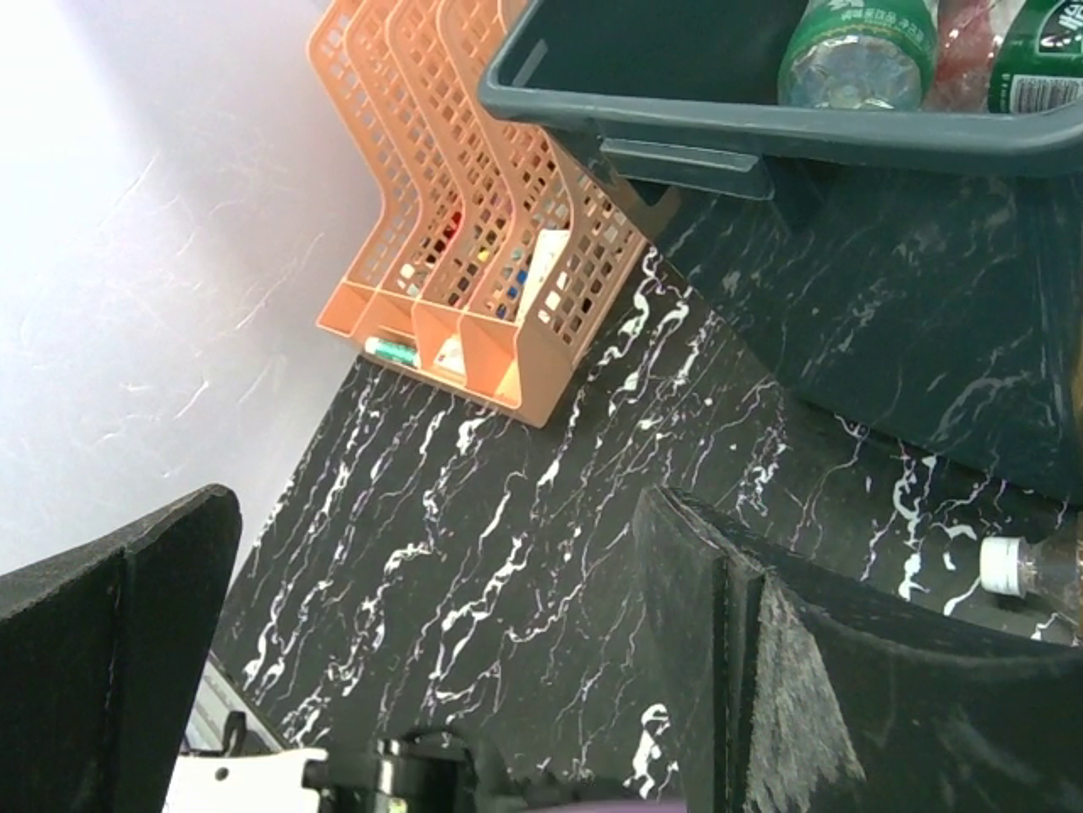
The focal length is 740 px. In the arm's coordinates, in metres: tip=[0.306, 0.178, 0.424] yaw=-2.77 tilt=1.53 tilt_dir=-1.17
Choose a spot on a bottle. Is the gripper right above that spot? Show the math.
Bottle: pixel (860, 58)
Going straight down, the gripper lands at: (913, 781)
Gap right in the image ≈ 0.124 m (as if seen from straight overhead; perspective puts the point's pixel left of the landing spot)
Gap up in the image ≈ 0.239 m
Image right, in the arm's axes = (cos(yaw), sin(yaw)) = (cos(-2.77), sin(-2.77)) = (-0.932, -0.363)
Image up, in the arm's axes = (-sin(yaw), cos(yaw)) = (0.363, -0.932)
Move = gap right × image right + gap up × image up = 0.124 × (-0.932, -0.363) + 0.239 × (0.363, -0.932) = (-0.029, -0.268) m
Target = tip + move = (0.306, 0.178) + (-0.029, -0.268) = (0.277, -0.090) m
Length of the move = √((-0.029)² + (-0.268)²) = 0.270 m
Lined up (within 0.02 m)? 0.270 ≥ 0.02, so no
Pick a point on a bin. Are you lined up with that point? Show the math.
Bin: pixel (934, 254)
Going straight down, the gripper lands at: (913, 781)
Gap right in the image ≈ 0.110 m
Gap up in the image ≈ 0.123 m
Image right, in the arm's axes = (cos(yaw), sin(yaw)) = (cos(-2.77), sin(-2.77)) = (-0.932, -0.363)
Image up, in the arm's axes = (-sin(yaw), cos(yaw)) = (0.363, -0.932)
Move = gap right × image right + gap up × image up = 0.110 × (-0.932, -0.363) + 0.123 × (0.363, -0.932) = (-0.058, -0.155) m
Target = tip + move = (0.306, 0.178) + (-0.058, -0.155) = (0.248, 0.023) m
Length of the move = √((-0.058)² + (-0.155)²) = 0.165 m
Lined up (within 0.02 m)? 0.165 ≥ 0.02, so no
